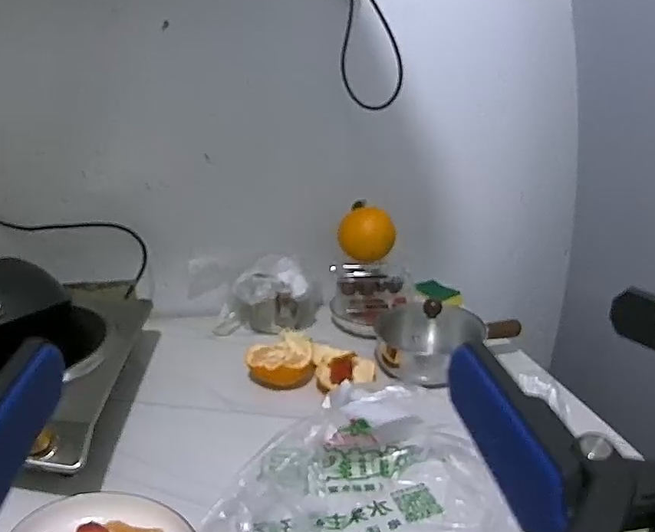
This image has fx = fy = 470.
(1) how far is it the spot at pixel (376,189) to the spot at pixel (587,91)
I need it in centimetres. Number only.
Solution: 43.5
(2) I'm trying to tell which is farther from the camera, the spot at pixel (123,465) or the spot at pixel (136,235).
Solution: spot at pixel (136,235)
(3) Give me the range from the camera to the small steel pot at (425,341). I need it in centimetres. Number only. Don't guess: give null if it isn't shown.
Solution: 64.4
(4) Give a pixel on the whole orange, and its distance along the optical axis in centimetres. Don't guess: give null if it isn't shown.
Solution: (365,234), 73.5 centimetres
